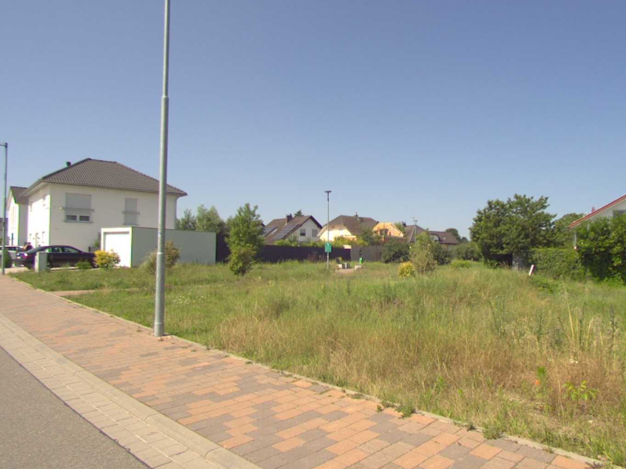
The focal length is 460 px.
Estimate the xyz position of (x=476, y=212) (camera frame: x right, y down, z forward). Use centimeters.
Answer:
(1471, -188, 4010)

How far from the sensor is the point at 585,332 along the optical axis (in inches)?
454

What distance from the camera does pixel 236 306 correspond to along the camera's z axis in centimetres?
1062

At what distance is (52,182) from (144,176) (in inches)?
318

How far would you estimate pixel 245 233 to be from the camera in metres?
30.1

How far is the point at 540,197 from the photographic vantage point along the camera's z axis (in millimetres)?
37652

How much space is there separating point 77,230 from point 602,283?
127ft

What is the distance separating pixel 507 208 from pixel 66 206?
34709mm

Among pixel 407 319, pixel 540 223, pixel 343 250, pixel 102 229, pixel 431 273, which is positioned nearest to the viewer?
pixel 407 319

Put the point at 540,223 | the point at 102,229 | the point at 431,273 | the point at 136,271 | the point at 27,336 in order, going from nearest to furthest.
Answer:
the point at 27,336 < the point at 431,273 < the point at 136,271 < the point at 102,229 < the point at 540,223

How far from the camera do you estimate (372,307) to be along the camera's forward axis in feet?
38.0

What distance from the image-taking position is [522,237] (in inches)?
1394

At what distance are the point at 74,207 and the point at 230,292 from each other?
24.9 m

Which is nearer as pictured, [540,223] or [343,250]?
[540,223]

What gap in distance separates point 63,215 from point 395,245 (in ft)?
115

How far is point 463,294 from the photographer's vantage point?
1633 centimetres

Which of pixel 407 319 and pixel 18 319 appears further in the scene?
pixel 407 319

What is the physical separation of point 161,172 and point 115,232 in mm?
24890

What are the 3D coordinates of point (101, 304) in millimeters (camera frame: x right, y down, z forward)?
(-5010, 1621, 11185)

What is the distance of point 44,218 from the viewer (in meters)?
34.1

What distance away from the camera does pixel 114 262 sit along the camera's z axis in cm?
2549

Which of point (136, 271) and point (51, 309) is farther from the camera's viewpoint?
point (136, 271)

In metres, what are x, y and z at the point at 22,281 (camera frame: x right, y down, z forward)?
(-11.47, 1.81, 18.80)
